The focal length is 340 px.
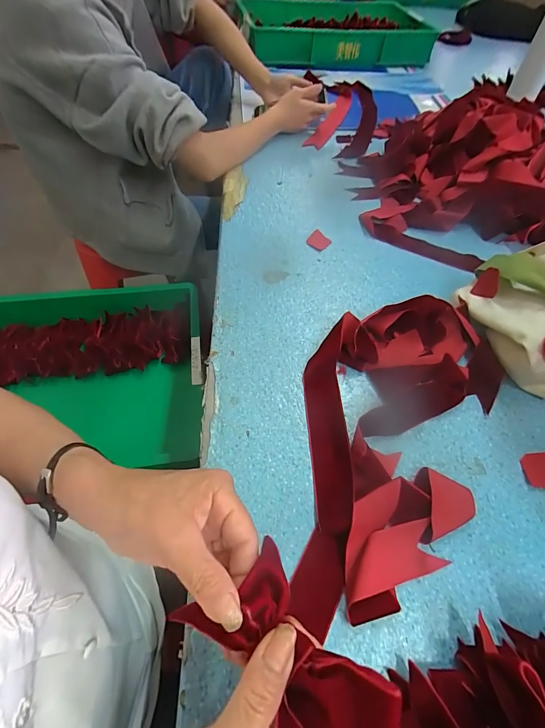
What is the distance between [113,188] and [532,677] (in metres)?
0.845

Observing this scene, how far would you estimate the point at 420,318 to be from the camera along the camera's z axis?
396mm

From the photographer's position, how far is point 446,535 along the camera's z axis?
28.0 cm

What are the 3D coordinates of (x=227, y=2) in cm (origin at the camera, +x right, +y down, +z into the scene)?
(-17.3, -137.7, 130.6)

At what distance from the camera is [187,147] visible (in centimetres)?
63.4

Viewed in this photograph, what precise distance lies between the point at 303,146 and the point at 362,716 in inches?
32.05

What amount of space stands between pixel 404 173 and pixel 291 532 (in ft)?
2.034

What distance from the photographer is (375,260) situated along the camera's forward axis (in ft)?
1.614

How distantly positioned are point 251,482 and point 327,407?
4.36 inches

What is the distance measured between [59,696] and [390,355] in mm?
388

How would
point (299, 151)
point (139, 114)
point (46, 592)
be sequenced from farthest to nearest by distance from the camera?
point (299, 151) > point (139, 114) > point (46, 592)

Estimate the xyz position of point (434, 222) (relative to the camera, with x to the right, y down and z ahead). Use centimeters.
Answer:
(25.9, -22.5, 54.0)

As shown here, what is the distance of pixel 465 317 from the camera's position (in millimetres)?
396

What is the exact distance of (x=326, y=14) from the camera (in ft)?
3.305

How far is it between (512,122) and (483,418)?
535 mm

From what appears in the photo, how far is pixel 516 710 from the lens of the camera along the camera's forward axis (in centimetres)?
19.7

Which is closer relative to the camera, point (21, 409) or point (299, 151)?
point (21, 409)

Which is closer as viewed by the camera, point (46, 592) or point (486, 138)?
point (46, 592)

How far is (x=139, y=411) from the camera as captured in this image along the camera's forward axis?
2.132ft

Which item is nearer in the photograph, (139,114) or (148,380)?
(139,114)

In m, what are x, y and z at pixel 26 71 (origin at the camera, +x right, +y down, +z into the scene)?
(-0.370, -0.439, 0.515)

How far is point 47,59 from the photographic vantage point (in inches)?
19.38

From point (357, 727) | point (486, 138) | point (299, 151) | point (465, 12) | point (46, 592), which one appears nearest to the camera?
point (357, 727)
